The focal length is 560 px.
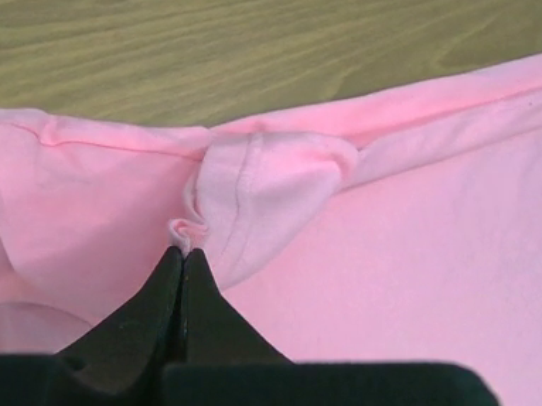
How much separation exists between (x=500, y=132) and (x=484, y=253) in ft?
0.323

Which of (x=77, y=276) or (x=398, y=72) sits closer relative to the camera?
(x=77, y=276)

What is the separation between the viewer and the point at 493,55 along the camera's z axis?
0.462m

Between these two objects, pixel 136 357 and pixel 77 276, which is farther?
pixel 77 276

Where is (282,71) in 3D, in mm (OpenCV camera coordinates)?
(6, -84, 353)

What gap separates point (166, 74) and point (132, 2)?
0.047 meters

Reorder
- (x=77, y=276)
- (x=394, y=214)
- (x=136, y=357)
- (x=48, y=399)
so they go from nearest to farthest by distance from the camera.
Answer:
(x=48, y=399) < (x=136, y=357) < (x=77, y=276) < (x=394, y=214)

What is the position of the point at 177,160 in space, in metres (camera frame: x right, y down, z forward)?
(-0.050, -0.023, 0.291)

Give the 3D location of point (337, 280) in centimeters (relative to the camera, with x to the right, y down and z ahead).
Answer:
(3.8, 4.6, 33.5)

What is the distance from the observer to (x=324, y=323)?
1.063 ft

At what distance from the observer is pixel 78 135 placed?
0.873 feet

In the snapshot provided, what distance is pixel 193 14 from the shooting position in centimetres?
32.9

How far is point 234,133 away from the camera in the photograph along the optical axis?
1.035 ft

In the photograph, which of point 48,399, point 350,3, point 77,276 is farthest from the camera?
point 350,3

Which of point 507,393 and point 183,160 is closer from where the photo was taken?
point 183,160

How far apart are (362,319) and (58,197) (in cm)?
19.0

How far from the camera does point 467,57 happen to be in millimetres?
446

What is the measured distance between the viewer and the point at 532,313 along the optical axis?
41.1 centimetres

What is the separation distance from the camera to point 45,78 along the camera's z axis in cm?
27.5

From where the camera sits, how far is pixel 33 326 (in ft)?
0.787

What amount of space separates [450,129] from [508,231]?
8.6cm

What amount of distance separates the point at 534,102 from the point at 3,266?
1.358 feet

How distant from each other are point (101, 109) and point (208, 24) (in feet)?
0.300
